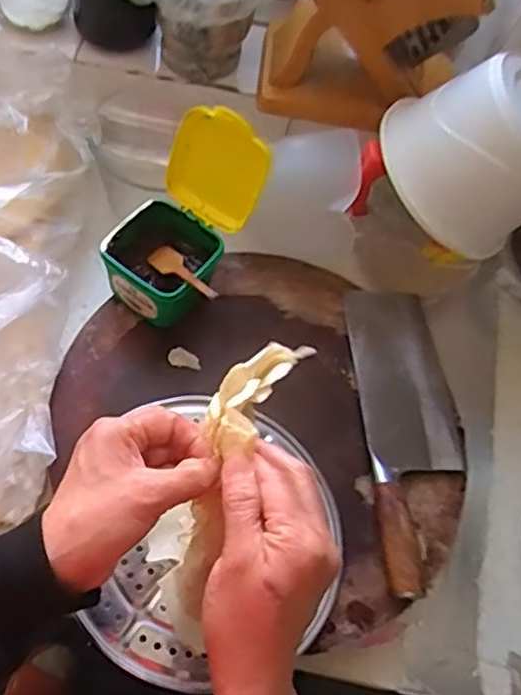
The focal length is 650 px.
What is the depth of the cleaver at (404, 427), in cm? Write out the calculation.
Endpoints: (363, 290), (414, 600)
Physical size ≈ 30.0 cm
Size in the image = √((414 − 363)² + (600 − 290)²) = 314 px
Distance = focal length × physical size ÷ size in the image = 650 × 30.0 ÷ 314 = 62.1 cm
